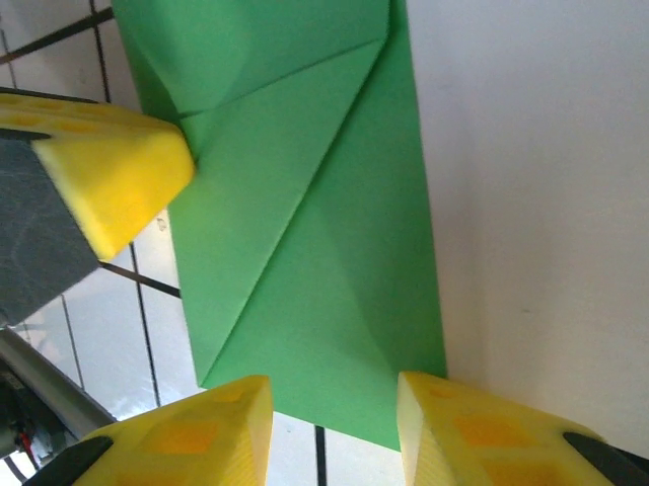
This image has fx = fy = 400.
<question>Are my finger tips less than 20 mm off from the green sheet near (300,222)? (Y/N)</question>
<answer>N</answer>
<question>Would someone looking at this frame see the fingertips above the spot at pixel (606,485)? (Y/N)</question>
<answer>Y</answer>
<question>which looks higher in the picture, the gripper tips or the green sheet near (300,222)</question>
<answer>the green sheet near (300,222)</answer>
